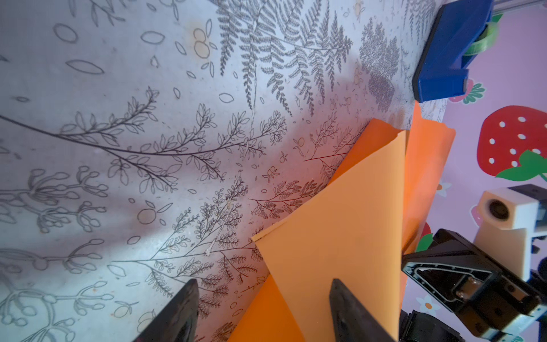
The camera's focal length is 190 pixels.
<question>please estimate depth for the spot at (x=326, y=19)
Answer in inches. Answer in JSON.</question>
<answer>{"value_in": 6.6}</answer>
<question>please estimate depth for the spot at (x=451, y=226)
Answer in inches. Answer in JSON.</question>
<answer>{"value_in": 23.9}</answer>
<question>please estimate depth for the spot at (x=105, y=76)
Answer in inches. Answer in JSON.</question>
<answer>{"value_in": 3.4}</answer>
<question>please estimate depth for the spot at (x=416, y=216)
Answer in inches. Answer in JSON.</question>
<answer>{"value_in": 9.3}</answer>
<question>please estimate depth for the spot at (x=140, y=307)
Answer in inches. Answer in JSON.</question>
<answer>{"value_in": 4.6}</answer>
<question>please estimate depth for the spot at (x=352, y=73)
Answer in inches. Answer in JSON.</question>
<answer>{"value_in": 8.3}</answer>
